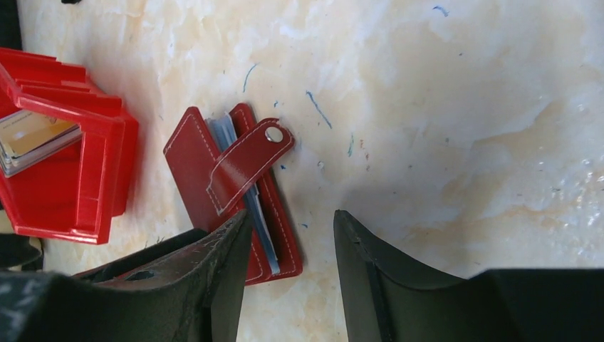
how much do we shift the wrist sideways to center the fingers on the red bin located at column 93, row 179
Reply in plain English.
With respect to the gripper tips, the lateral displacement of the red bin located at column 93, row 179 is 16.6 centimetres to the left.
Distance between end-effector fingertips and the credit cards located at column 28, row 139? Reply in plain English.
The credit cards located at column 28, row 139 is located 26.7 centimetres from the end effector's fingertips.
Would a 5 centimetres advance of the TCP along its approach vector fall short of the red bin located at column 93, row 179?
Yep.
